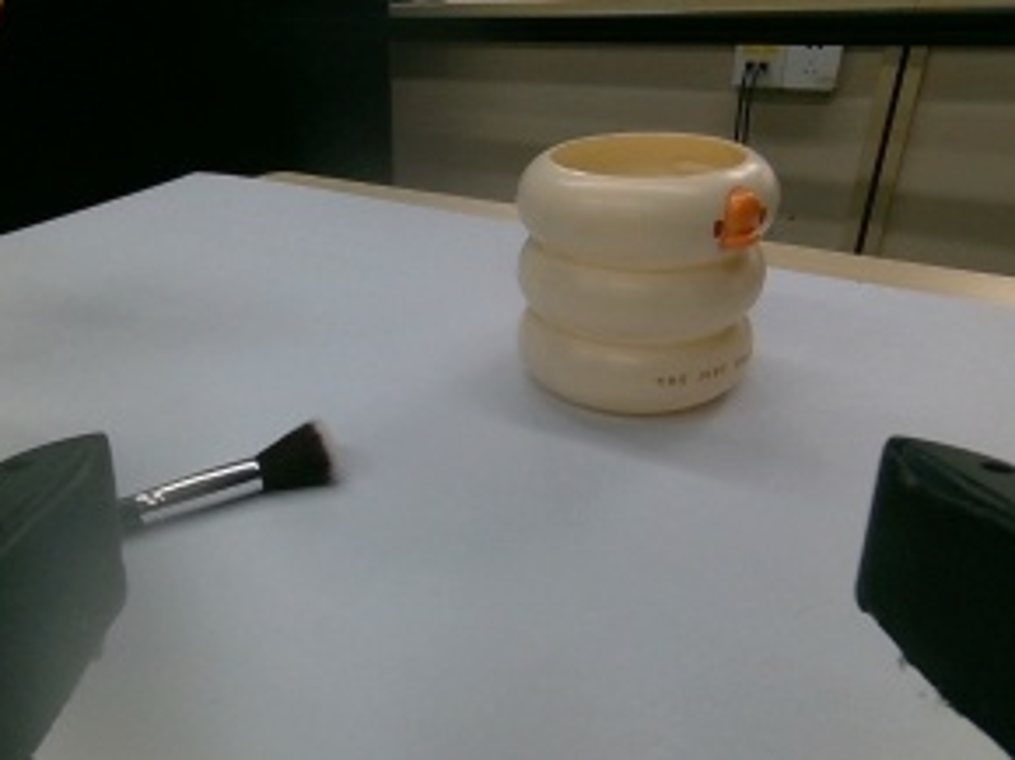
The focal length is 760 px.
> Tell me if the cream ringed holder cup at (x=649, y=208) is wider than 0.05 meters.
Yes
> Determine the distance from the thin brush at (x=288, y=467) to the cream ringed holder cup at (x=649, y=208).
About 0.164 meters
